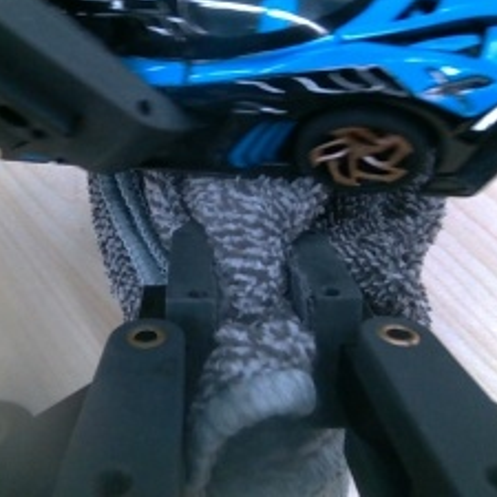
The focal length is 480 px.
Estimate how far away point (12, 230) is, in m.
0.190
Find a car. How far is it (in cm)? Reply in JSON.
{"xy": [354, 76], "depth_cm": 7.7}
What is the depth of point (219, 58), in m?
0.086
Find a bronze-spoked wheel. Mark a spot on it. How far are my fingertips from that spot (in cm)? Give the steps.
Where the fingertips would meet: pixel (238, 259), depth ≈ 11.2 cm
Bronze-spoked wheel: pixel (361, 146), depth ≈ 8.4 cm
Forward = object depth - fingertip depth = 8.4 - 11.2 = -2.8 cm
Right of the fingertips ≈ 1.9 cm
Down from the fingertips ≈ -2.1 cm
Total distance = sqrt(forward^2 + right^2 + down^2) = sqrt((-2.8)^2 + 1.9^2 + (-2.1)^2) = 4.0 cm
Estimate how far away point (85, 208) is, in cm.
19.3
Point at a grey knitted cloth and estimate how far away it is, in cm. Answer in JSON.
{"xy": [257, 453], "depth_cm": 7.7}
